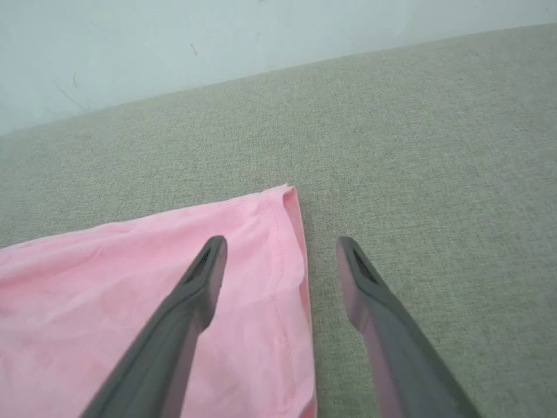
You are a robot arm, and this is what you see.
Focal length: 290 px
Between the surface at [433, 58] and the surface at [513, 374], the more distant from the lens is the surface at [433, 58].
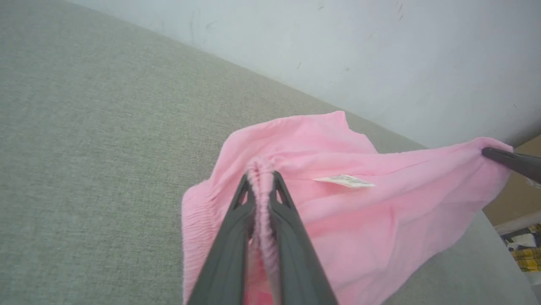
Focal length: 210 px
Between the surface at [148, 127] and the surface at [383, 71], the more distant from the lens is the surface at [383, 71].
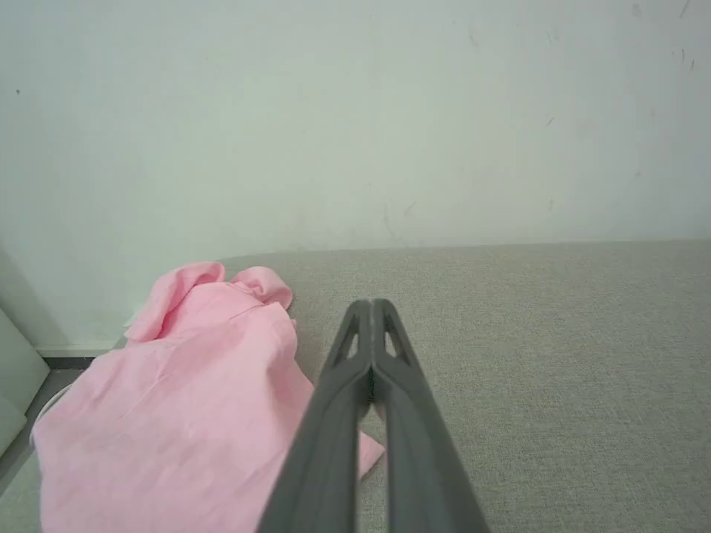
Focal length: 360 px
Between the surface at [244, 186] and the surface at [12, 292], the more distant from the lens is the surface at [12, 292].
